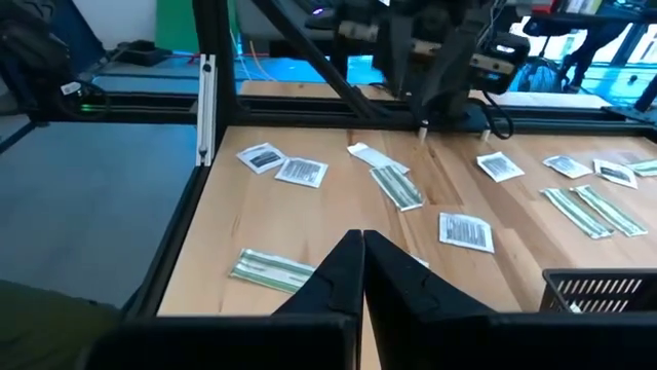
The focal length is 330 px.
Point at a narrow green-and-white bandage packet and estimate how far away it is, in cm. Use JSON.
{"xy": [268, 270], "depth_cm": 31.0}
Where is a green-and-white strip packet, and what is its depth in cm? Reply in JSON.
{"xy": [562, 199], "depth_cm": 42.6}
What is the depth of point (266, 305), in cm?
28.3
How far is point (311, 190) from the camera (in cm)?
40.6
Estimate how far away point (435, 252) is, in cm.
34.3
